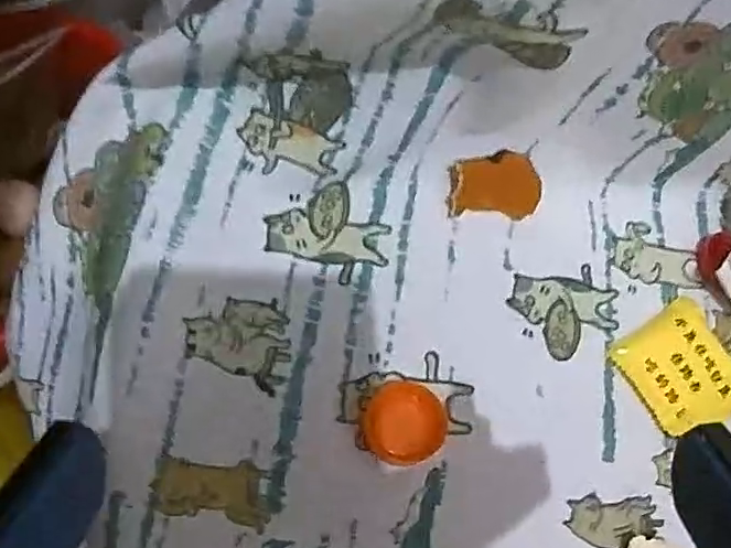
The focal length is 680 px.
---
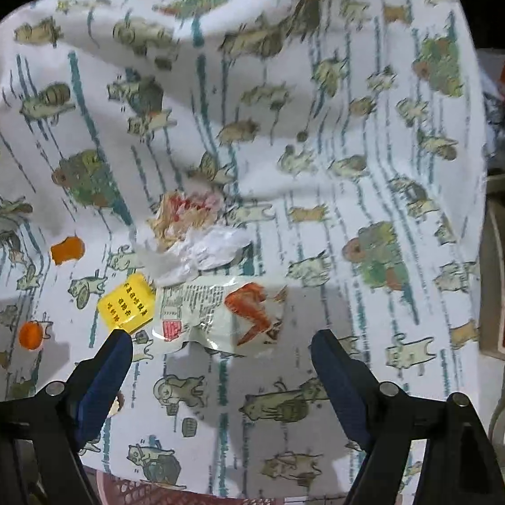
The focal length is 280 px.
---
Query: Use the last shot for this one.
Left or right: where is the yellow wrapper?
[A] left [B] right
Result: [A] left
